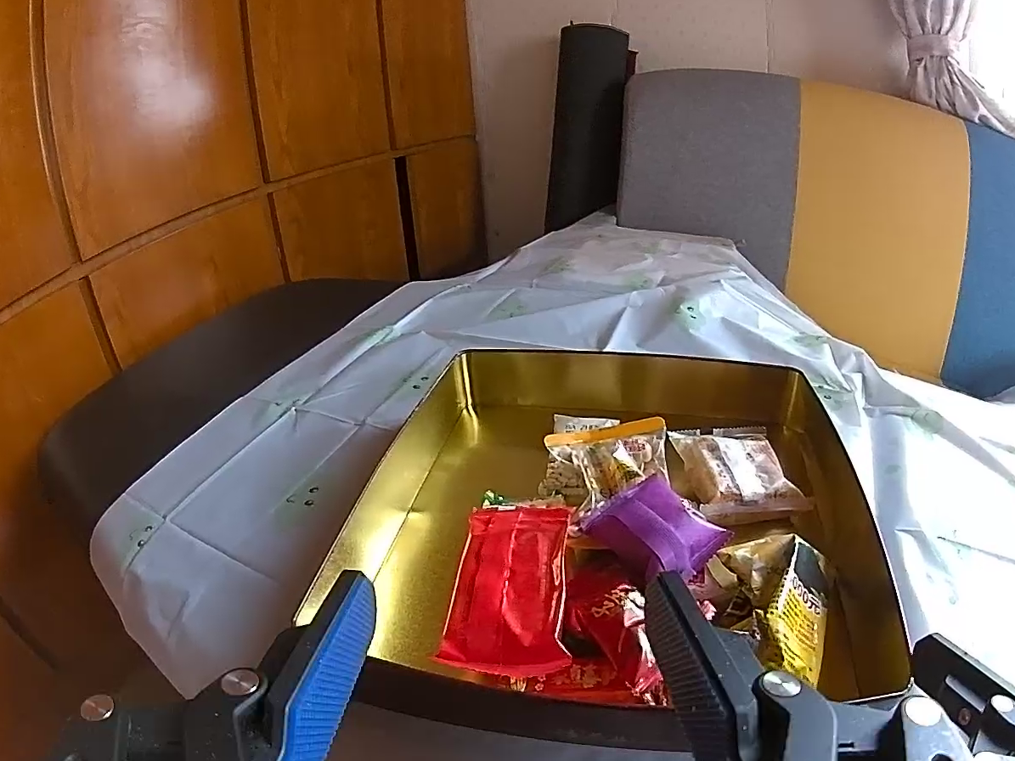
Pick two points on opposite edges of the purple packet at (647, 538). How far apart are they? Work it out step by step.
True size ≈ 4.3 cm
Edges: (626, 564), (681, 499)
Size in pixels = sqrt((681 - 626)^2 + (564 - 499)^2) = 85 px
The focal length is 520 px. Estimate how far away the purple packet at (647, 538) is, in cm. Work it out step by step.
Distance = focal length * true size / size in pixels = 520 * 4.3 / 85 = 26.3 cm
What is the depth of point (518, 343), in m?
0.523
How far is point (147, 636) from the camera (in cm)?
27.6
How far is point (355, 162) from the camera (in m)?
0.979
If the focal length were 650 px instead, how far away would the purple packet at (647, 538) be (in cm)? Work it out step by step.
Distance = focal length * true size / size in pixels = 650 * 4.3 / 85 = 32.9 cm
